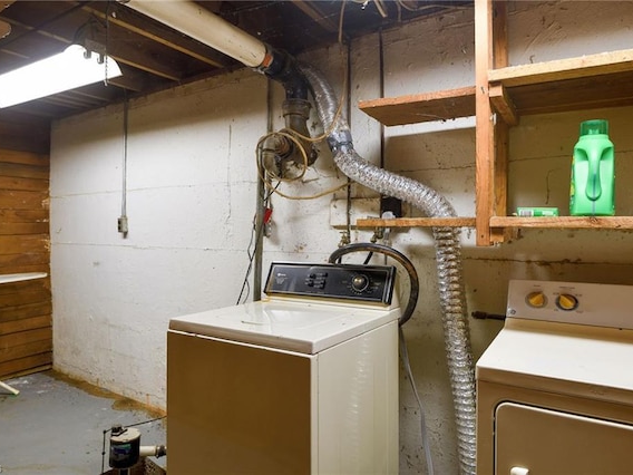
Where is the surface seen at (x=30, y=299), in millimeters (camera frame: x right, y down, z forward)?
(-2358, 510, 3522)

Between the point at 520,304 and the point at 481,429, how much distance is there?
1.93ft

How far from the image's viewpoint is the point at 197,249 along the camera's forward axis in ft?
8.54

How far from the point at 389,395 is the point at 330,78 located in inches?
58.2

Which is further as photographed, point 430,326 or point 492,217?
point 430,326

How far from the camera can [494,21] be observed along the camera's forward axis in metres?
1.59

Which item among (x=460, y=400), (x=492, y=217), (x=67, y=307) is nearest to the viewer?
(x=492, y=217)

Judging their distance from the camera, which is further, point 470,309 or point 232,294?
point 232,294

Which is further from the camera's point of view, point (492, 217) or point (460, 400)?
point (460, 400)

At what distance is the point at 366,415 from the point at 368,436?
0.27 feet

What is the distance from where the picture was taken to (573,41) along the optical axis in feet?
5.15

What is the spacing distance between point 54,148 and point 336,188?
280 cm

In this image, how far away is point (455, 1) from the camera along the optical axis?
1.77 meters

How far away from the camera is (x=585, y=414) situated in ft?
3.17

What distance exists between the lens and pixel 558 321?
143 centimetres

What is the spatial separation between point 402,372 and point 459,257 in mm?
619

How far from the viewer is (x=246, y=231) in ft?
7.88

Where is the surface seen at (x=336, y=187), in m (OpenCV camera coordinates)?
(0.09, -0.24, 2.08)

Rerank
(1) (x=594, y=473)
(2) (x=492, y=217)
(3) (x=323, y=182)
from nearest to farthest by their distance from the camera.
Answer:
(1) (x=594, y=473) → (2) (x=492, y=217) → (3) (x=323, y=182)

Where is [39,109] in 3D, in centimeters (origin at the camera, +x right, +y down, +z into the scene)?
(-218, -101, 337)

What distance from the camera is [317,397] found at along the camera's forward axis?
1.19 metres

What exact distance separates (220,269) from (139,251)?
76 centimetres

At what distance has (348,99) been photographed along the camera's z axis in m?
2.06
